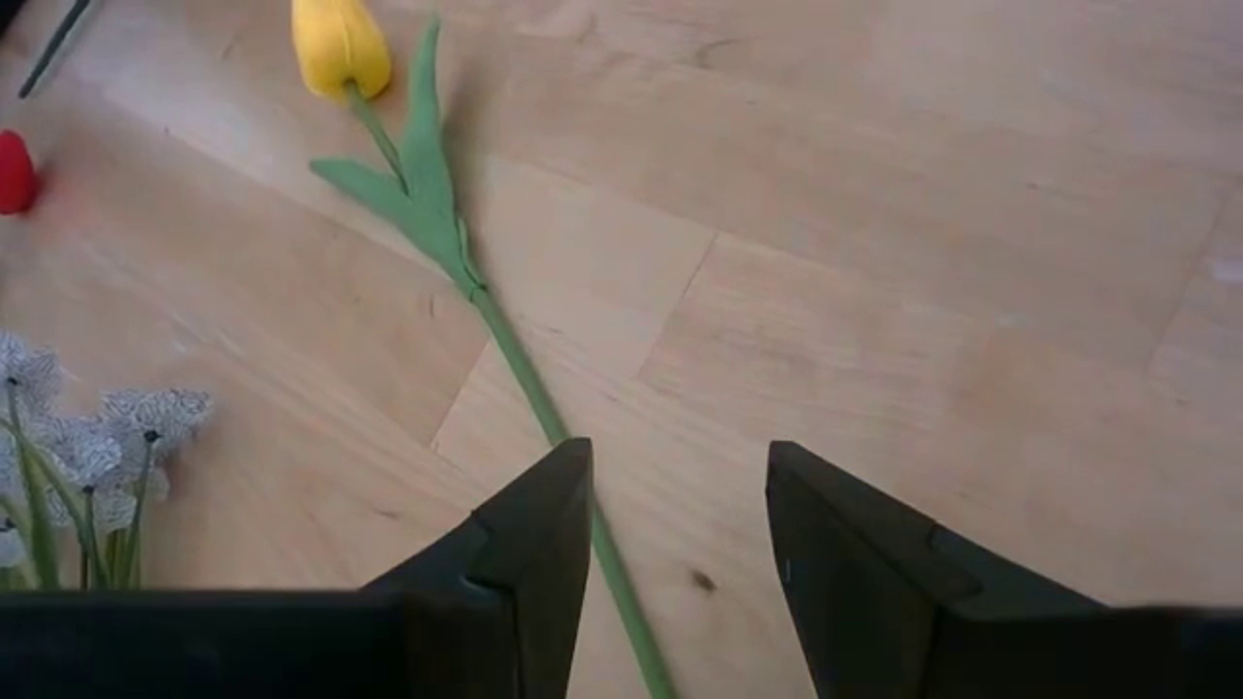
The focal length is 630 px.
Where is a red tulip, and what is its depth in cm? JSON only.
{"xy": [20, 181], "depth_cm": 34.5}
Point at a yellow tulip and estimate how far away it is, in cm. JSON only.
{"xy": [338, 37], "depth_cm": 22.9}
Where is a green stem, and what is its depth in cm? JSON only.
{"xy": [653, 668], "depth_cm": 14.4}
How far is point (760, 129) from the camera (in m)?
0.18
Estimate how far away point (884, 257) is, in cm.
15.2
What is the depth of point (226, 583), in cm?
20.7
